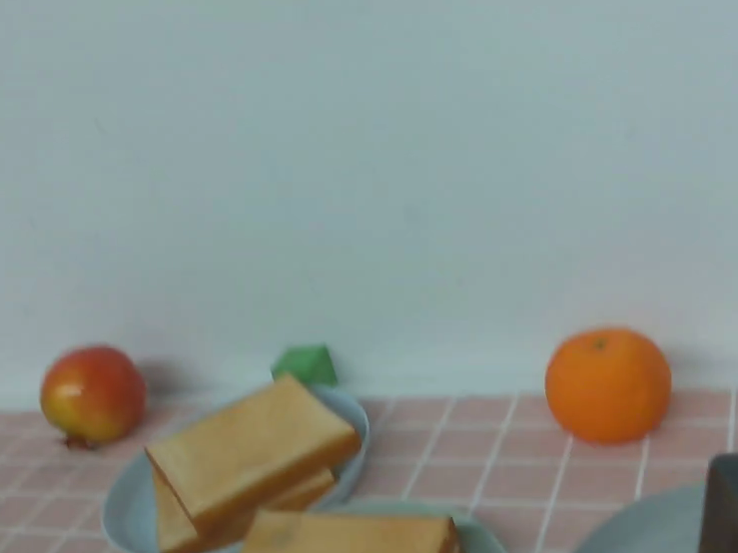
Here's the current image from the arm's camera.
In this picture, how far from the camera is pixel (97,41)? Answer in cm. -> Roughly 64.6 cm
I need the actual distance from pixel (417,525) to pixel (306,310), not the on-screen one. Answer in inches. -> Roughly 10.5 in
